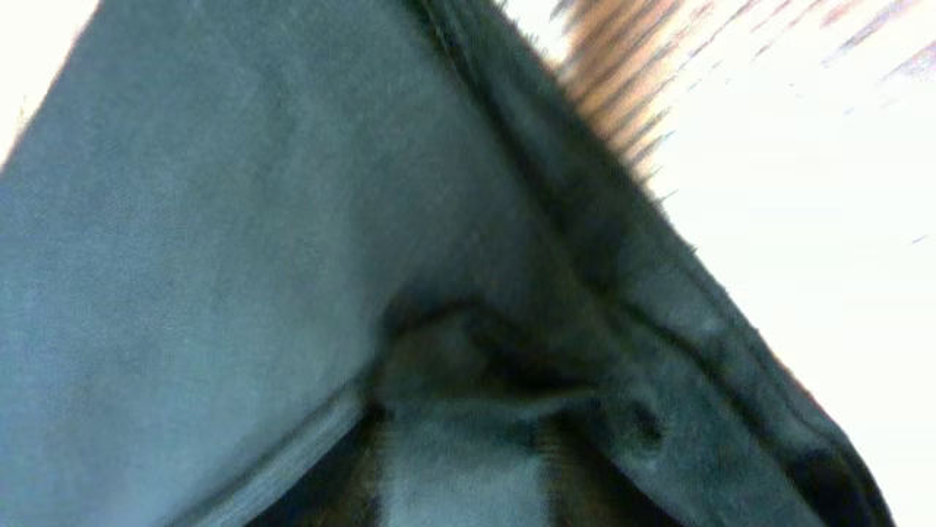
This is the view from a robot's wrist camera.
<question>lateral offset of the garment seen at [424, 191] from the gripper fingers, in mm? Number only. Count right as positive.</question>
<answer>-7</answer>
<question>Check the wrist cam and decide if the hand goes up or down to aim at the garment seen at [424, 191].</question>
<answer>up</answer>
<question>How much further along its pointing direction must the tool tip go to reach the level of the garment seen at [424, 191], in mm? Number only.</question>
<answer>14</answer>
